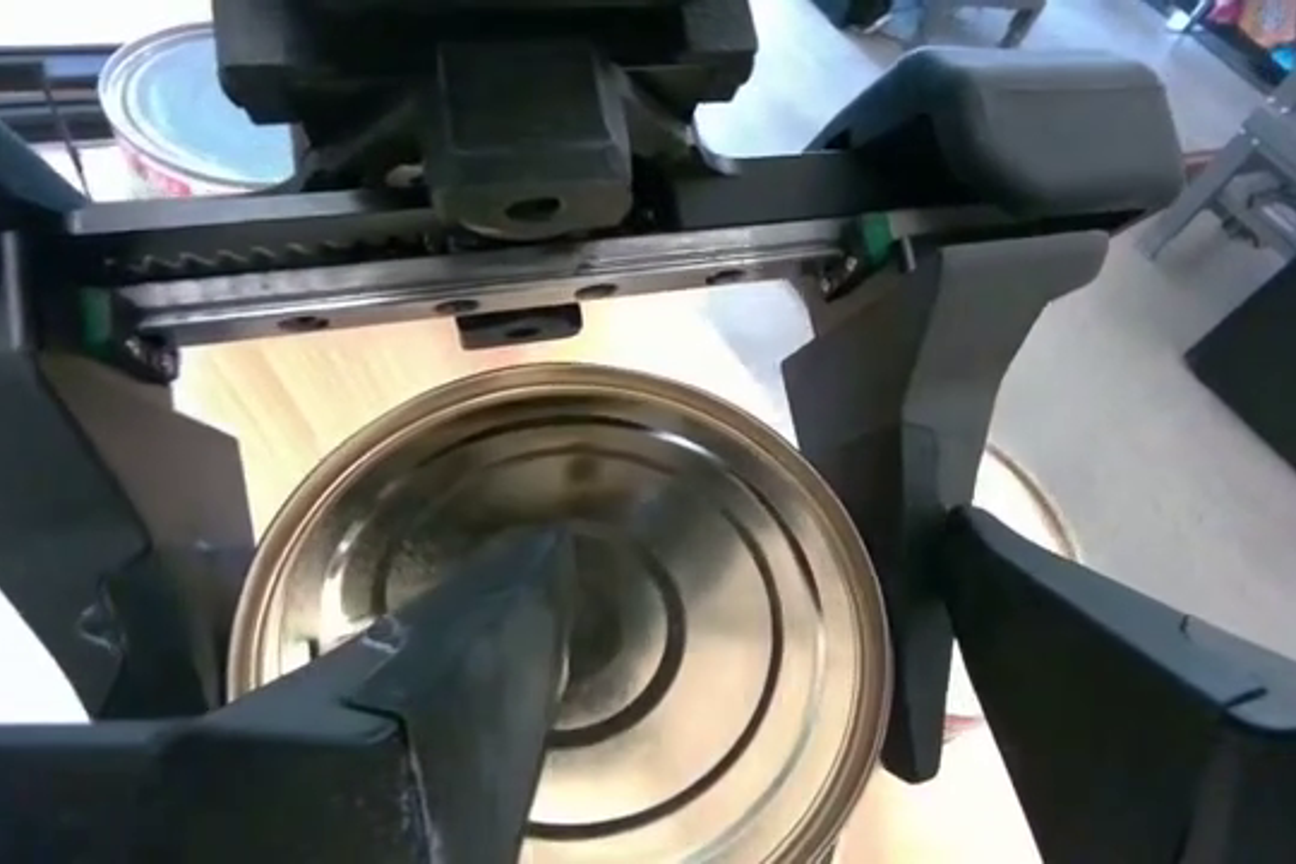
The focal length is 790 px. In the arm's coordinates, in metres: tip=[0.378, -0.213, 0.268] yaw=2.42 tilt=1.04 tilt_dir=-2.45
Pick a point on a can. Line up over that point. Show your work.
Can: pixel (730, 651)
Going straight down, the gripper lands at: (776, 565)
Offset right in the image ≈ -0.005 m
Offset up in the image ≈ -0.011 m
Image right, in the arm's axes = (cos(yaw), sin(yaw)) = (cos(2.42), sin(2.42)) = (-0.751, 0.661)
Image up, in the arm's axes = (-sin(yaw), cos(yaw)) = (-0.661, -0.751)
Move = offset right × image right + offset up × image up = -0.005 × (-0.751, 0.661) + (-0.011) × (-0.661, -0.751) = (0.011, 0.005) m
Target = tip + move = (0.378, -0.213) + (0.011, 0.005) = (0.389, -0.208) m
Distance to move = √(0.011² + 0.005²) = 0.012 m
Lined up before the move (within 0.02 m)? 0.012 < 0.02, so yes
